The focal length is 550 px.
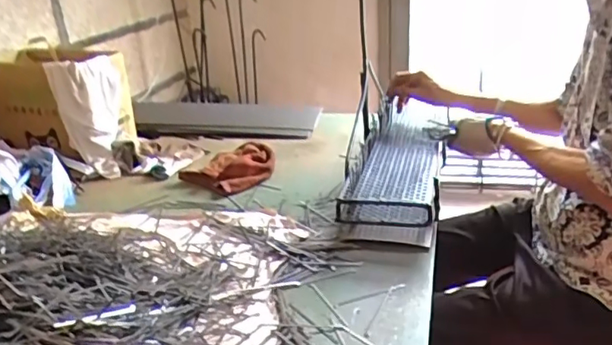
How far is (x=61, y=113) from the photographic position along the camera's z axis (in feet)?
4.156

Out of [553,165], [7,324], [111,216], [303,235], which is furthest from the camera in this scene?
[111,216]

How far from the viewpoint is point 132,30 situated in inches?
83.09

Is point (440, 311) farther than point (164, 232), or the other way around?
point (164, 232)

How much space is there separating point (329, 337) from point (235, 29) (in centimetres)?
165.2

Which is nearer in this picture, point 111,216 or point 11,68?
point 111,216

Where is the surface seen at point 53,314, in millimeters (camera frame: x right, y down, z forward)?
(-315, 177, 690)

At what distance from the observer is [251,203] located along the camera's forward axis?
1.102m

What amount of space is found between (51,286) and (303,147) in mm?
684

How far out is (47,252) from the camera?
0.814m

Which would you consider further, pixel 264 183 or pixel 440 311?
pixel 264 183

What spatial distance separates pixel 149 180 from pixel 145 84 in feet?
3.529

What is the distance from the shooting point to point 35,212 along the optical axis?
1025mm

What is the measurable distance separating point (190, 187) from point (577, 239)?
0.747m

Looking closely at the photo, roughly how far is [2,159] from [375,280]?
0.828 m

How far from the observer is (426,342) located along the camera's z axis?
685 millimetres

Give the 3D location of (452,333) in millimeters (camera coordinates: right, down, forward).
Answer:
(222, 245, 841)

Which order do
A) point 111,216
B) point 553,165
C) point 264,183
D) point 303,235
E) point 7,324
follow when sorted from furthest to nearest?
1. point 264,183
2. point 111,216
3. point 303,235
4. point 553,165
5. point 7,324

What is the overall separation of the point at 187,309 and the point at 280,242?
210mm

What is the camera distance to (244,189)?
3.791 feet

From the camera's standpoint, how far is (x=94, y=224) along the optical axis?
103.6 centimetres

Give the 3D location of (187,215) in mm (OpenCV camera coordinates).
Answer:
(-223, 81, 1039)

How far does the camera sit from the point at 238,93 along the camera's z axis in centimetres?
231.1
